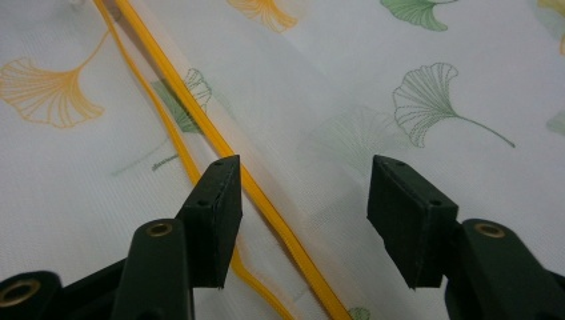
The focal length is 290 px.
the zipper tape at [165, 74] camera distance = 140 millimetres
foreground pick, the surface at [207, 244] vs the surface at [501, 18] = The surface at [207, 244]
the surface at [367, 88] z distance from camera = 146 millimetres
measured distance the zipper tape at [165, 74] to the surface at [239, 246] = 91 millimetres
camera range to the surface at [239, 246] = 106 millimetres
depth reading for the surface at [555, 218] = 119 millimetres
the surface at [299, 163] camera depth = 124 millimetres
